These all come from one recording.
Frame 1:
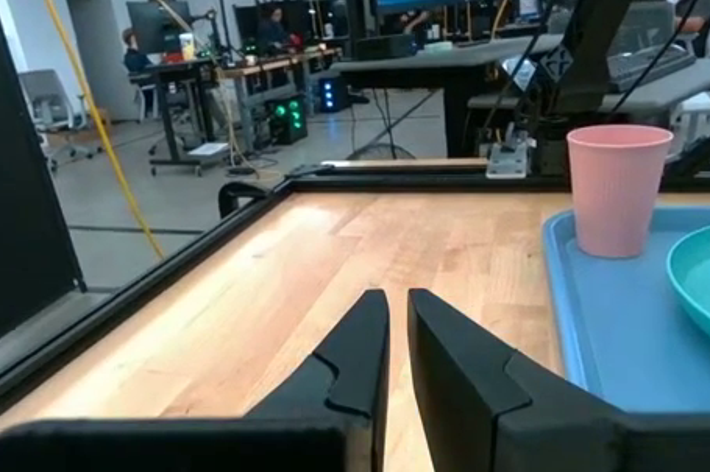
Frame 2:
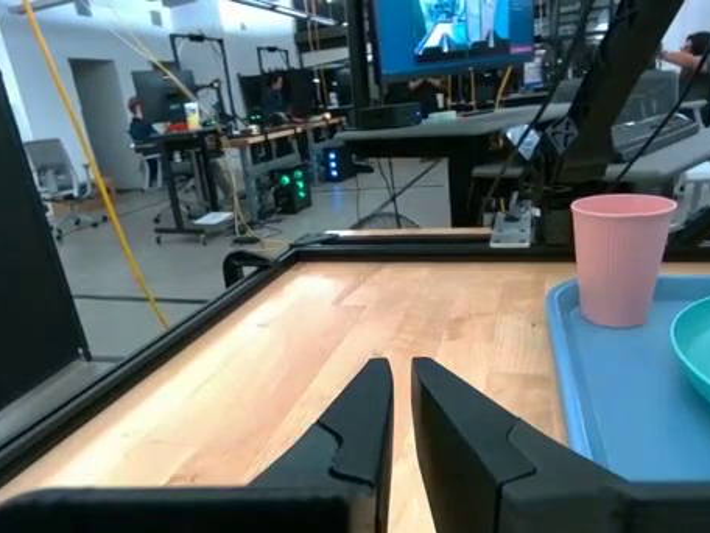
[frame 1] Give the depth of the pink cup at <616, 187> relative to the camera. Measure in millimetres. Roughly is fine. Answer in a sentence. The picture puts the pink cup at <616, 187> at a depth of 429 mm.
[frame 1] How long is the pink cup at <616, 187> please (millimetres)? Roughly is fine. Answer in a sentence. The span of the pink cup at <616, 187> along its longest direction is 124 mm.
